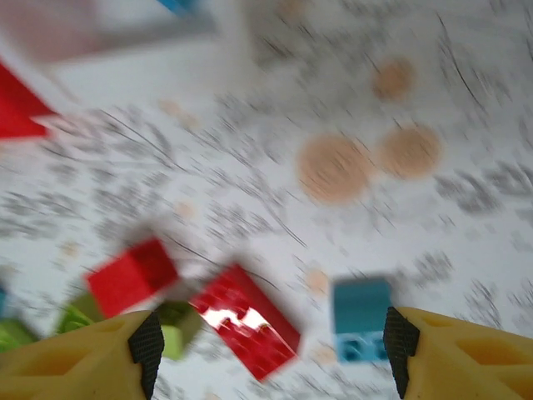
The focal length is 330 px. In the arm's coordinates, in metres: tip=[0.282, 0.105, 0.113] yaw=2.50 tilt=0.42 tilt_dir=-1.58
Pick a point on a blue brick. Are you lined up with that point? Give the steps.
Blue brick: at (361, 302)
Where the gripper would land: (314, 243)
Error right in the picture ≈ 0.027 m
Error up in the picture ≈ -0.029 m
Picture right, in the arm's axes = (cos(yaw), sin(yaw)) = (cos(2.50), sin(2.50)) = (-0.801, 0.598)
Picture up, in the arm's axes = (-sin(yaw), cos(yaw)) = (-0.598, -0.801)
Move = error right × picture right + error up × picture up = 0.027 × (-0.801, 0.598) + (-0.029) × (-0.598, -0.801) = (-0.004, 0.039) m
New position = tip + move = (0.282, 0.105) + (-0.004, 0.039) = (0.278, 0.144) m
Length of the move = √((-0.004)² + 0.039²) = 0.039 m
Lined up (within 0.02 m)? 0.039 ≥ 0.02, so no
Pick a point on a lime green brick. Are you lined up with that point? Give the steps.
Lime green brick: at (180, 320)
Where the gripper would land: (314, 243)
Error right in the picture ≈ -0.076 m
Error up in the picture ≈ -0.045 m
Picture right, in the arm's axes = (cos(yaw), sin(yaw)) = (cos(2.50), sin(2.50)) = (-0.801, 0.598)
Picture up, in the arm's axes = (-sin(yaw), cos(yaw)) = (-0.598, -0.801)
Move = error right × picture right + error up × picture up = -0.076 × (-0.801, 0.598) + (-0.045) × (-0.598, -0.801) = (0.088, -0.009) m
New position = tip + move = (0.282, 0.105) + (0.088, -0.009) = (0.370, 0.096) m
Length of the move = √(0.088² + (-0.009)²) = 0.088 m
Lined up (within 0.02 m)? 0.088 ≥ 0.02, so no
